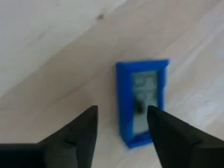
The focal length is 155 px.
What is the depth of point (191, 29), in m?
0.127
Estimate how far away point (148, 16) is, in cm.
11.4
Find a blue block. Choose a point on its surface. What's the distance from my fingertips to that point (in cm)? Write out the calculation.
Where the fingertips would meet: pixel (122, 111), depth ≈ 11.0 cm
Blue block: pixel (142, 92), depth ≈ 10.9 cm
Ahead = object depth − fingertip depth = 10.9 − 11.0 = -0.1 cm
Right of the fingertips ≈ 1.4 cm
Down from the fingertips ≈ -1.3 cm
Total distance = √(ahead² + right² + down²) = √((-0.1)² + 1.4² + (-1.3)²) = 1.9 cm
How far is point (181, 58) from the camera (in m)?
0.129
